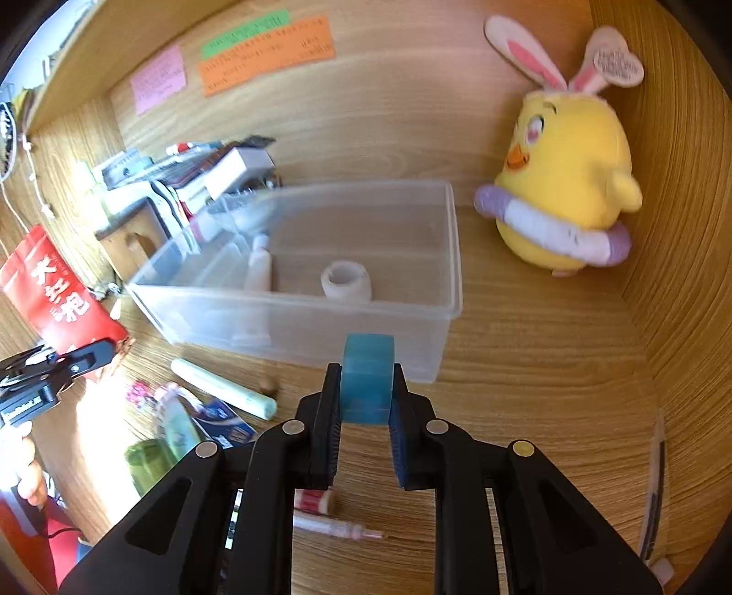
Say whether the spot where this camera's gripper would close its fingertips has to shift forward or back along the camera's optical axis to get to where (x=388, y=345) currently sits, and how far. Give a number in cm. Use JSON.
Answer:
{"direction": "back", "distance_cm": 2.3}

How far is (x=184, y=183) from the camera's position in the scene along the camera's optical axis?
0.293 metres

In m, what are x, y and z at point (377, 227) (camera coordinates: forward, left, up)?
(0.276, -0.017, 0.076)

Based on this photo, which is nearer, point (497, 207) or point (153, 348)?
point (497, 207)

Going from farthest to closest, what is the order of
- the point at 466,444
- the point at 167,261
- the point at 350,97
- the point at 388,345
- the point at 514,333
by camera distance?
the point at 350,97 → the point at 167,261 → the point at 514,333 → the point at 388,345 → the point at 466,444

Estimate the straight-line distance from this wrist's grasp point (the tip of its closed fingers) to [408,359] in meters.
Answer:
0.042

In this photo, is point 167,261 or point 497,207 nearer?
point 497,207

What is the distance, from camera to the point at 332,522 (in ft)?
0.363

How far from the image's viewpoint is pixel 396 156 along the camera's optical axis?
31.8 cm

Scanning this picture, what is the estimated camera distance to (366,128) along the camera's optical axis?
301 mm

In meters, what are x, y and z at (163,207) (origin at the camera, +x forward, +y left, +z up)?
(0.296, 0.265, 0.130)

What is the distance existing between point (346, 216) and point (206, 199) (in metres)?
0.223

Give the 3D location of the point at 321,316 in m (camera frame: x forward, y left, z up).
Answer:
(0.145, 0.020, -0.006)

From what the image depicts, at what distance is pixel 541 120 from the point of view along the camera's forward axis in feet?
0.512

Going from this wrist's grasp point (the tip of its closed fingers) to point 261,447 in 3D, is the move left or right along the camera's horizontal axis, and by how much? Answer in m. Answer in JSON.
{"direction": "left", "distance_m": 0.027}

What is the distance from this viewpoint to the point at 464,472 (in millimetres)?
55

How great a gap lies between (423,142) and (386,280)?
18.7 centimetres

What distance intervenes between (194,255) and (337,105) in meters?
0.244

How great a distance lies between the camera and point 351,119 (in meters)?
0.296

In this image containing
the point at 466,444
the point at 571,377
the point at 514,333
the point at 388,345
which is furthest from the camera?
the point at 514,333

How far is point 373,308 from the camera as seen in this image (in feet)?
0.436

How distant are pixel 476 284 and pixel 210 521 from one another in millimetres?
246

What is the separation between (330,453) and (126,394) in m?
0.259

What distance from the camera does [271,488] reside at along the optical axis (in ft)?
0.167

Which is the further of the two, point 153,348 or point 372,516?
point 153,348

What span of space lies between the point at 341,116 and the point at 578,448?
0.401m

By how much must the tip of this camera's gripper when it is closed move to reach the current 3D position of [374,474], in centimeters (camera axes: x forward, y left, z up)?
(1.1, -0.7, -6.1)
